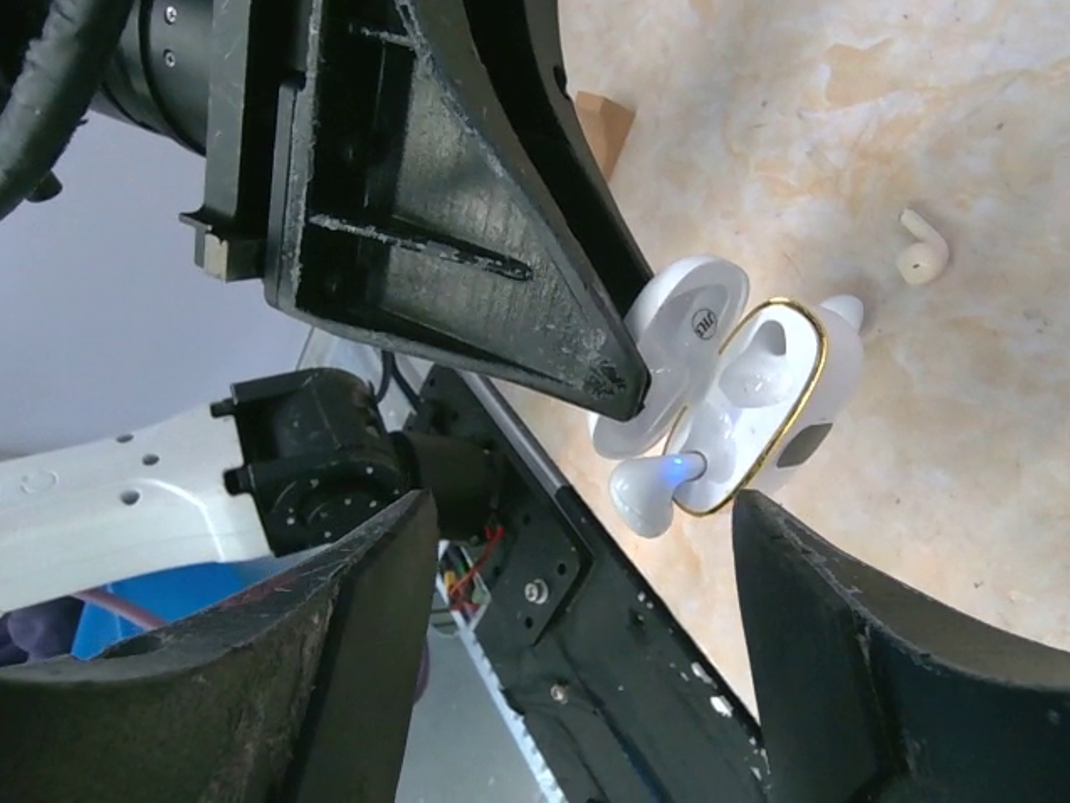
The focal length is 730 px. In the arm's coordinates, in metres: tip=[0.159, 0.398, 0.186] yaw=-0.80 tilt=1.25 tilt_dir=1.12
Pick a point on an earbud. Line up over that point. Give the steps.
Earbud: at (647, 479)
Where the gripper would land: (639, 510)
Error right in the picture: about 0.003 m
Error up in the picture: about 0.006 m
Picture right, in the arm's axes = (cos(yaw), sin(yaw)) = (cos(-0.80), sin(-0.80)) = (0.697, -0.717)
Picture up, in the arm's axes = (-sin(yaw), cos(yaw)) = (0.717, 0.697)
Move = error right * picture right + error up * picture up = 0.003 * (0.697, -0.717) + 0.006 * (0.717, 0.697) = (0.006, 0.002) m
New position = tip + move = (0.159, 0.398) + (0.006, 0.002) = (0.165, 0.400) m
Distance to move = sqrt(0.006^2 + 0.002^2) = 0.006 m
Lined up to begin with (within 0.02 m)? 0.006 < 0.02, so yes
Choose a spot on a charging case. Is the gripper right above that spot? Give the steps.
Charging case: at (755, 373)
Where the gripper would land: (639, 510)
Error right in the picture: about 0.025 m
Error up in the picture: about 0.027 m
Picture right, in the arm's axes = (cos(yaw), sin(yaw)) = (cos(-0.80), sin(-0.80)) = (0.697, -0.717)
Picture up, in the arm's axes = (-sin(yaw), cos(yaw)) = (0.717, 0.697)
Move = error right * picture right + error up * picture up = 0.025 * (0.697, -0.717) + 0.027 * (0.717, 0.697) = (0.037, 0.001) m
New position = tip + move = (0.159, 0.398) + (0.037, 0.001) = (0.196, 0.399) m
Distance to move = sqrt(0.037^2 + 0.001^2) = 0.037 m
Lined up (within 0.02 m)? 0.037 >= 0.02, so no
